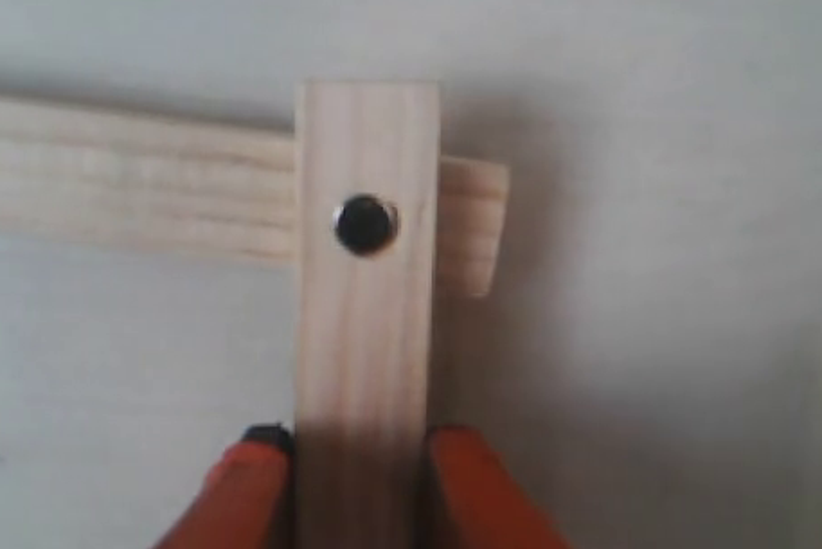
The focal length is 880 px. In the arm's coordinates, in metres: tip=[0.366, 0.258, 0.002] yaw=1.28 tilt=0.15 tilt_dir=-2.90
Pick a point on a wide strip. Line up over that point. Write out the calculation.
Wide strip: at (366, 330)
Going straight down, the gripper lands at: (362, 492)
Error right in the picture ≈ 0.001 m
Error up in the picture ≈ 0.025 m
Picture right, in the arm's axes = (cos(yaw), sin(yaw)) = (cos(1.28), sin(1.28)) = (0.287, 0.958)
Picture up, in the arm's axes = (-sin(yaw), cos(yaw)) = (-0.958, 0.287)
Move = error right · picture right + error up · picture up = 0.001 · (0.287, 0.958) + 0.025 · (-0.958, 0.287) = (-0.024, 0.008) m
Goal = tip + move = (0.366, 0.258) + (-0.024, 0.008) = (0.342, 0.266) m
Distance to move = √((-0.024)² + 0.008²) = 0.025 m
Already lined up (within 0.02 m)? 0.025 ≥ 0.02, so no
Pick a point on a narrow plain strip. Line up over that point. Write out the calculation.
Narrow plain strip: at (47, 168)
Going straight down, the gripper lands at: (362, 492)
Error right in the picture ≈ -0.045 m
Error up in the picture ≈ 0.041 m
Picture right, in the arm's axes = (cos(yaw), sin(yaw)) = (cos(1.28), sin(1.28)) = (0.287, 0.958)
Picture up, in the arm's axes = (-sin(yaw), cos(yaw)) = (-0.958, 0.287)
Move = error right · picture right + error up · picture up = -0.045 · (0.287, 0.958) + 0.041 · (-0.958, 0.287) = (-0.052, -0.031) m
Goal = tip + move = (0.366, 0.258) + (-0.052, -0.031) = (0.314, 0.227) m
Distance to move = √((-0.052)² + (-0.031)²) = 0.061 m
Already lined up (within 0.02 m)? 0.061 ≥ 0.02, so no
